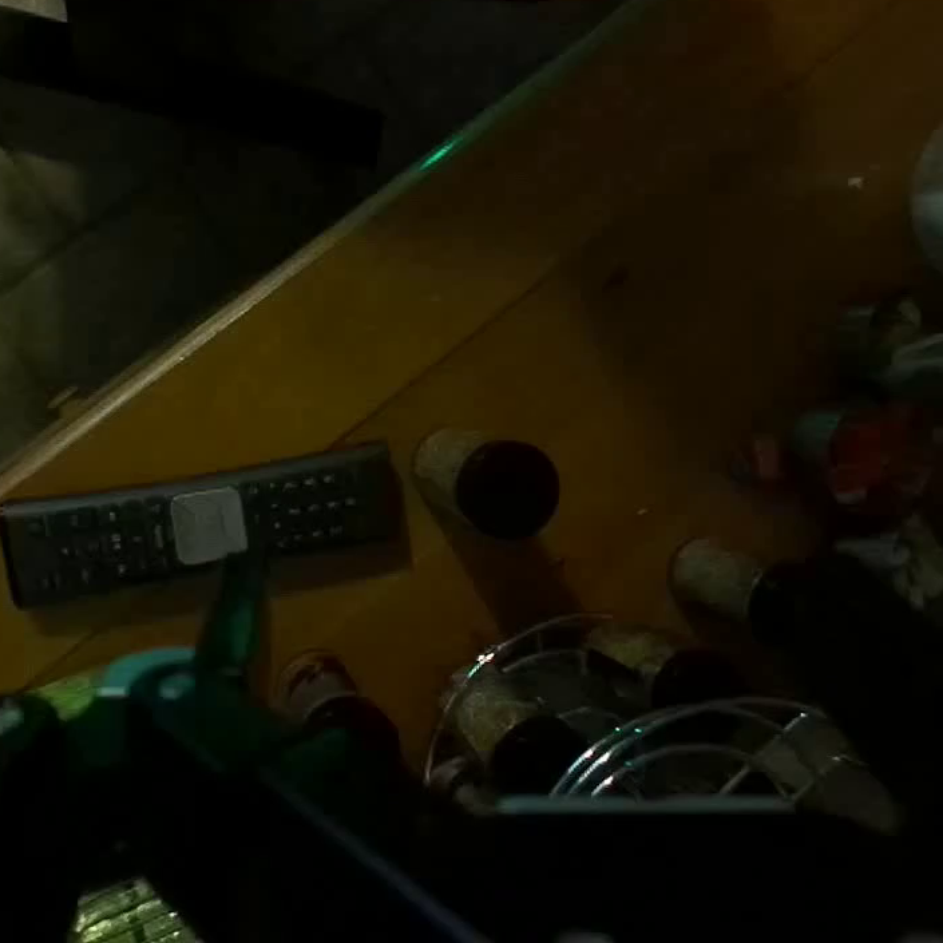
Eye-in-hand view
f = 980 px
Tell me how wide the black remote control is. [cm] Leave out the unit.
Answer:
4.2
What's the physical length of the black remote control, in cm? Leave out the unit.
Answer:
19.2
